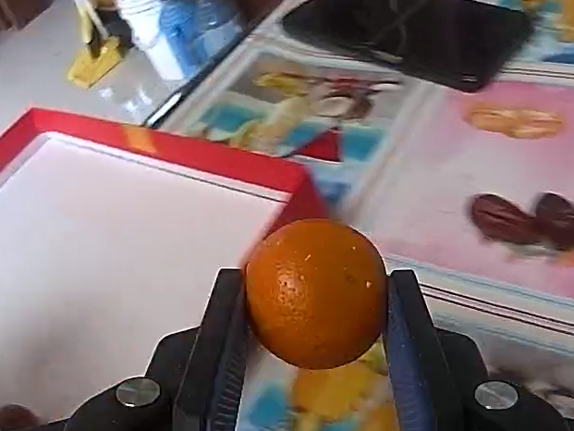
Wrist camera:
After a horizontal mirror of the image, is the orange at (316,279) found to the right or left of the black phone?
right
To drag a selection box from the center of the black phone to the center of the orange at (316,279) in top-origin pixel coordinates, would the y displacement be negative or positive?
positive
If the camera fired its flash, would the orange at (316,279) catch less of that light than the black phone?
no
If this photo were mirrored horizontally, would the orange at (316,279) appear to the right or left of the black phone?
right
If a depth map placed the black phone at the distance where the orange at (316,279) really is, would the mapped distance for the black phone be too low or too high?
too low
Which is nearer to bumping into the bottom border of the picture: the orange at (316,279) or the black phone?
the orange
